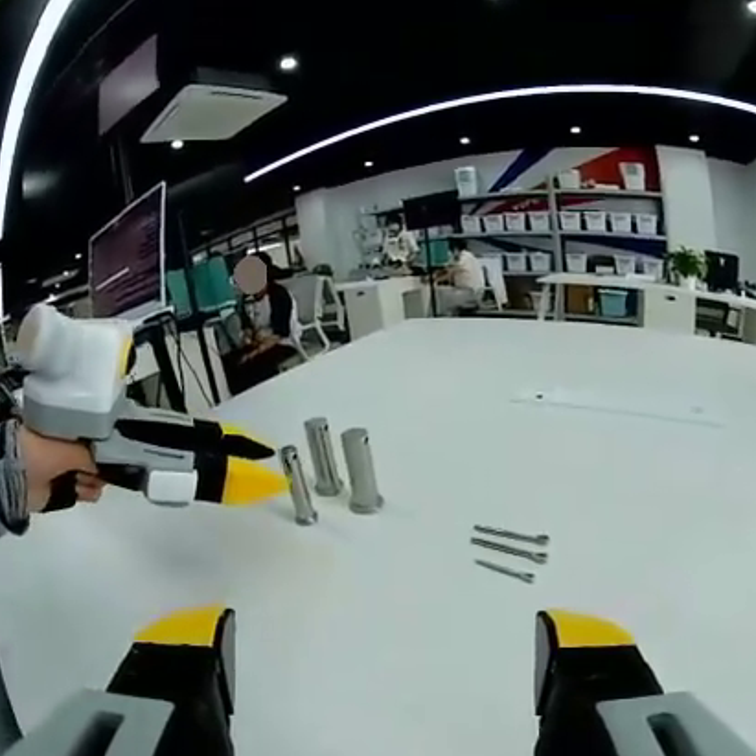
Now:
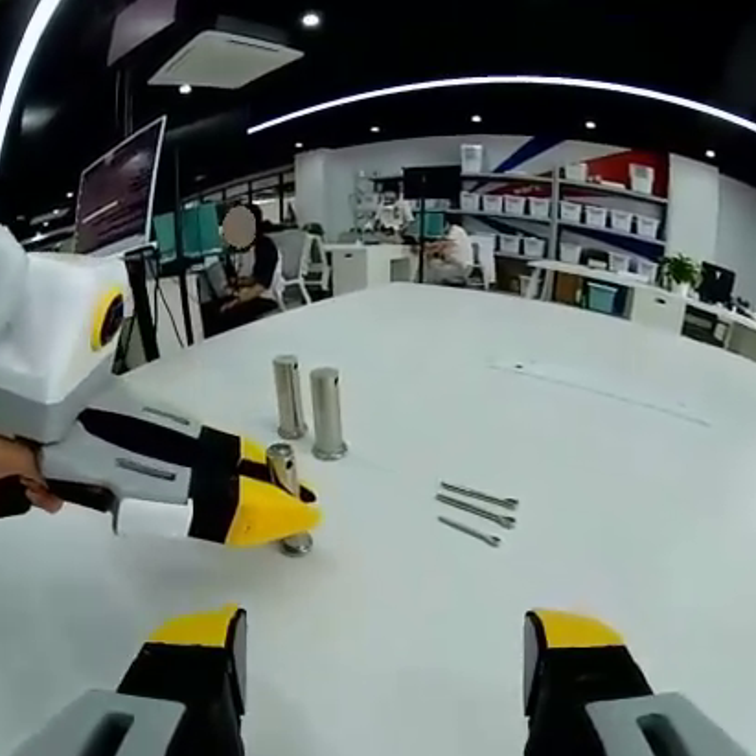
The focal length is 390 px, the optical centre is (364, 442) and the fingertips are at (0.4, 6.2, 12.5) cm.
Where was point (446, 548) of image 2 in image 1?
[480, 588]
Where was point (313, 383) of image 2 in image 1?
[344, 443]
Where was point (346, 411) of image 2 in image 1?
[378, 465]
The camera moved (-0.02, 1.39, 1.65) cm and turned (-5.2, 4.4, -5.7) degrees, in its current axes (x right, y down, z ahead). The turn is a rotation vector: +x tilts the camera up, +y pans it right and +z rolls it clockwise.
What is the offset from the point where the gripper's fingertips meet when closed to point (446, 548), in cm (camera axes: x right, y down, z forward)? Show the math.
Match in image 1: (480, 588)
Lens distortion: too large to triangulate
Depth by eye ≈ 20.5 cm
Right of the camera ≈ 4.5 cm
Down from the camera ≈ 5.8 cm
From the fingertips = (right, down, depth) - fingertips = (4.5, 5.8, 20.5) - (0.4, 6.2, 12.5) = (4.1, -0.4, 8.0) cm
Between the fingers? no
